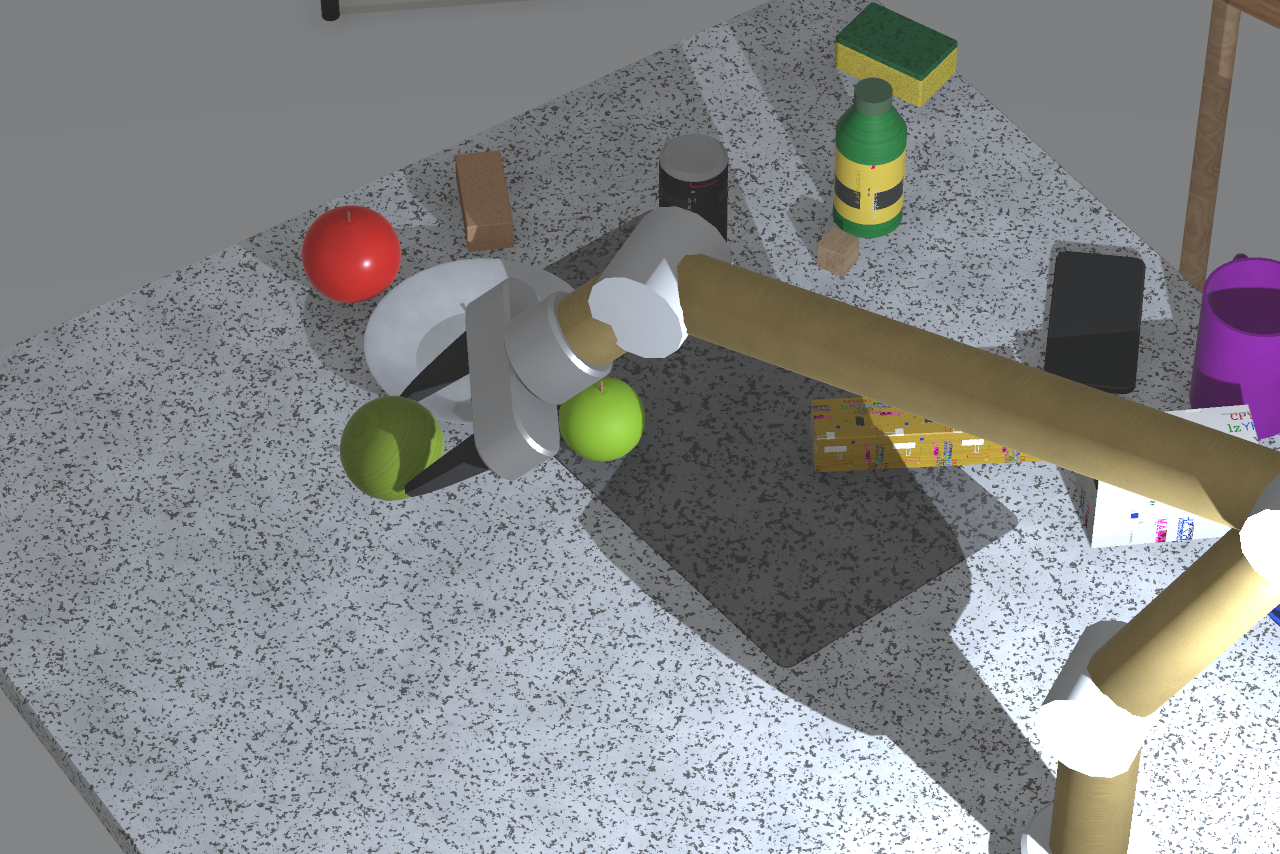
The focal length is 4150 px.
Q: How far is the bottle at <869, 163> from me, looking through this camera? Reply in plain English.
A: The depth is 3.25 meters.
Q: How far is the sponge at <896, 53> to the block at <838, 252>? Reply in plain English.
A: ~0.23 meters
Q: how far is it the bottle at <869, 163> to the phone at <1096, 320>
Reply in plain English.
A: roughly 0.22 meters
